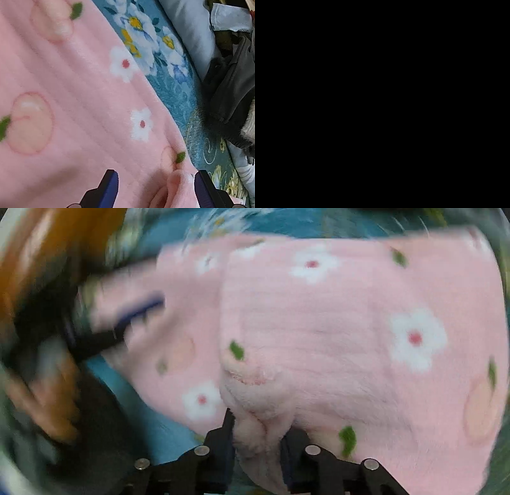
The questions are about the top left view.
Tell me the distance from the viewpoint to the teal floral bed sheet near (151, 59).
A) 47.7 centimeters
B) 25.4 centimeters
B
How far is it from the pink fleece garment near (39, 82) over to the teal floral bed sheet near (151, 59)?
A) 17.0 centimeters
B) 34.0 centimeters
A
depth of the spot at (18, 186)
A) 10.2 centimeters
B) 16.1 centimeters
A
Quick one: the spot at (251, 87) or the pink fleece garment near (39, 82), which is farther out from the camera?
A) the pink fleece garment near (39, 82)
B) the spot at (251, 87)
B
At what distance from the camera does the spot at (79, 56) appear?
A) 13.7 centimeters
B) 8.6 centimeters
A
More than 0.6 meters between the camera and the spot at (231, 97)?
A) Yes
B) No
B
